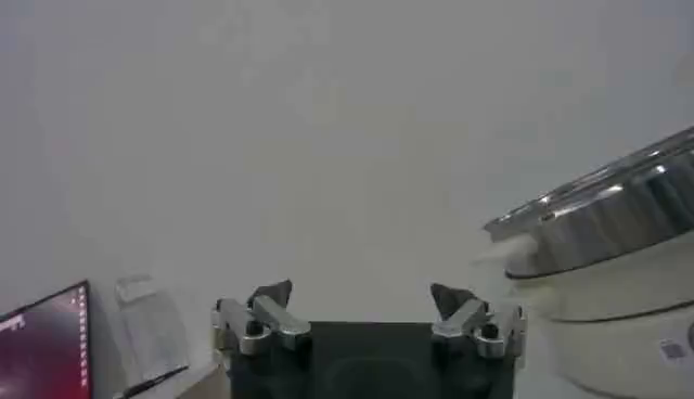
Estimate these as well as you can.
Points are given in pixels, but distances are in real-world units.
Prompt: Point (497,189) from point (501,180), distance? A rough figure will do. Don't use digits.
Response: twenty millimetres

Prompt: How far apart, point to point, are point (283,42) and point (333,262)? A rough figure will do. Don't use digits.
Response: four hundred forty-three millimetres

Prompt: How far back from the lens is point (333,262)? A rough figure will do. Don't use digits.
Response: six hundred eighty-nine millimetres

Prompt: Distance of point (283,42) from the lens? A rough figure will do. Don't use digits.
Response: seven hundred six millimetres

